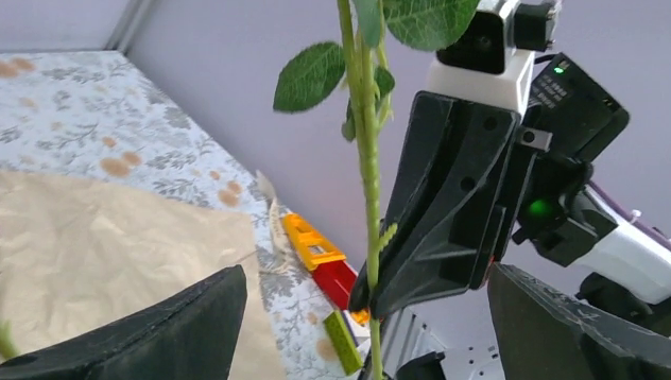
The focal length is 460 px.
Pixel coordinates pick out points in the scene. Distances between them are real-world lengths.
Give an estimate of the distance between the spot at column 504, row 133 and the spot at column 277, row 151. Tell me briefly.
69.9 centimeters
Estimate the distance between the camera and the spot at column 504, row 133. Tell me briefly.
Estimated at 22.3 centimeters.
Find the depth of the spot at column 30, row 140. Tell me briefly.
Somewhere near 61.8 centimeters.
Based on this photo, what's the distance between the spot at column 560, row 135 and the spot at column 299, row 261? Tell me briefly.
About 56.3 centimeters apart.
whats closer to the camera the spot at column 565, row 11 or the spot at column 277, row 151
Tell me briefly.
It's the spot at column 565, row 11.
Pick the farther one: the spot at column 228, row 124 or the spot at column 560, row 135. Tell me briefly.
The spot at column 228, row 124 is further.
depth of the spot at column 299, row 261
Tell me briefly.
The spot at column 299, row 261 sits about 79.2 centimeters away.
